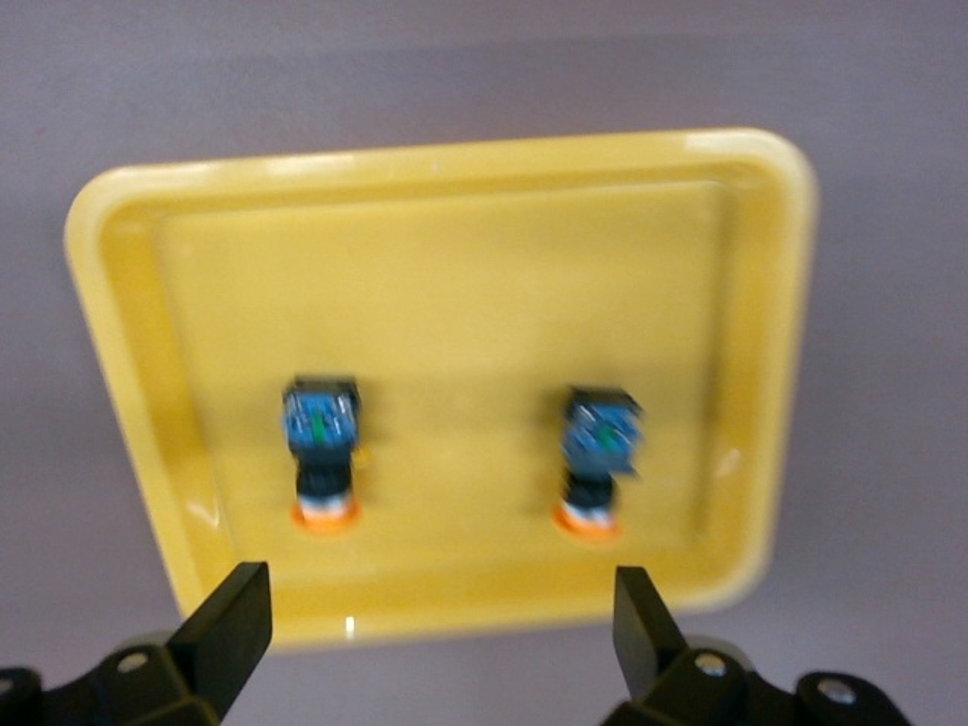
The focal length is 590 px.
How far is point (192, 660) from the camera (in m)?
0.112
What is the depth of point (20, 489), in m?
0.320
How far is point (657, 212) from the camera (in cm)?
29.0
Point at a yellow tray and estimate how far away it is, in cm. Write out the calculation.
Position in the image: (475, 279)
Opposite edges: (117, 412), (793, 363)
Apparent span = √((793 - 117)² + (412 - 363)²) = 678 px
Actual span ≈ 33.7 cm
Distance = focal length · actual span / apparent span = 590 · 33.7 / 678 = 29.3 cm
